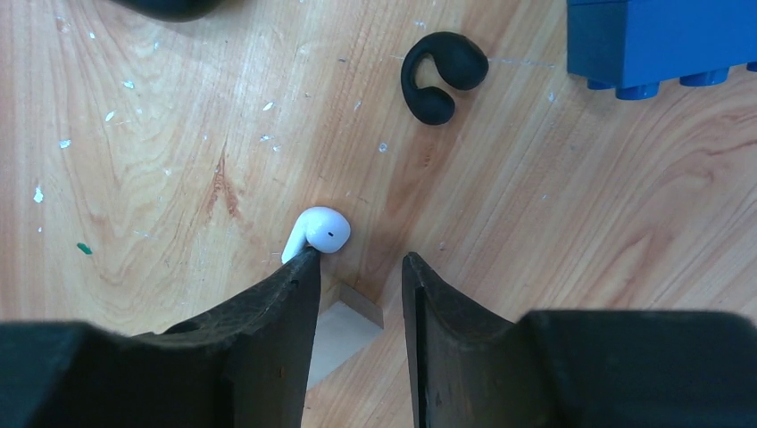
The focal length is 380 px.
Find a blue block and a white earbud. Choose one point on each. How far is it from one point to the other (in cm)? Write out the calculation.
Blue block: at (642, 42), depth ~ 8.6 cm
White earbud: at (321, 226), depth ~ 13.9 cm
Offset across the image ~ 9.1 cm
Depth offset = 13.9 - 8.6 = 5.3 cm
Distance = sqrt(offset across the image**2 + depth offset**2) = sqrt(9.1**2 + 5.3**2) = 10.5 cm
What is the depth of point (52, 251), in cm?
15.3
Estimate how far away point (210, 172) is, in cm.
13.7
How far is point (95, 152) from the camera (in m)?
0.134
